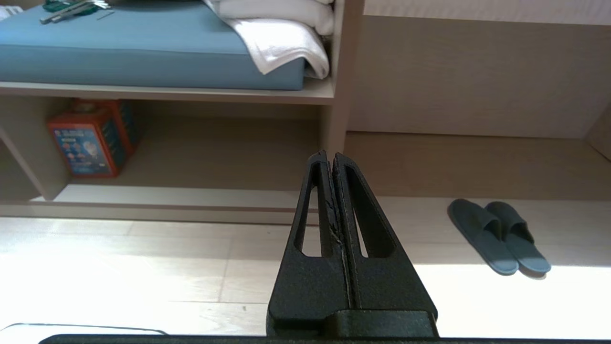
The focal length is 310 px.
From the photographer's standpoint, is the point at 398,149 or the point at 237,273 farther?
the point at 398,149

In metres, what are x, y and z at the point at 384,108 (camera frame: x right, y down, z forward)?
(0.315, -0.262, 1.267)

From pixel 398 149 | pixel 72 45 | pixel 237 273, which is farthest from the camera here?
pixel 398 149

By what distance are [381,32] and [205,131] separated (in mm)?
735

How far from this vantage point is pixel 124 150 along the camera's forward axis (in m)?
1.00

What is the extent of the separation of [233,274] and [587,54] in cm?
144.2

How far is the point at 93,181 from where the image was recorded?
94.4 centimetres

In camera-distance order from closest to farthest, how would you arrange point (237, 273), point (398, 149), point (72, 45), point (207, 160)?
point (72, 45), point (237, 273), point (207, 160), point (398, 149)

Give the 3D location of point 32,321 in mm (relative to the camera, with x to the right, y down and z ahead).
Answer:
(-631, 341, 699)

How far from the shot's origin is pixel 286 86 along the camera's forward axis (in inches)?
26.99

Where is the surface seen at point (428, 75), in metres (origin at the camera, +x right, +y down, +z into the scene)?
(0.463, -0.372, 1.177)

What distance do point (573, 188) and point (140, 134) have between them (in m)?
1.60

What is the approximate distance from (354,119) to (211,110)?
0.58m

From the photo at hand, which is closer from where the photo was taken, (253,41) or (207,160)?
(253,41)

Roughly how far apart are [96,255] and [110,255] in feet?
0.13

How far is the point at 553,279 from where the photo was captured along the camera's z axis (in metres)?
0.84

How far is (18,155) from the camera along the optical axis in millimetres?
772

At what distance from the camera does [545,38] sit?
3.572 feet

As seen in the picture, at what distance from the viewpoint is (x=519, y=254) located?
87.0 cm

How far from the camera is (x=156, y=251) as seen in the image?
0.85 m

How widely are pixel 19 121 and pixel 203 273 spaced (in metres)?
0.60

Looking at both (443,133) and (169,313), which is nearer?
(169,313)

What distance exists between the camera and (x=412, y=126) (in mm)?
1319
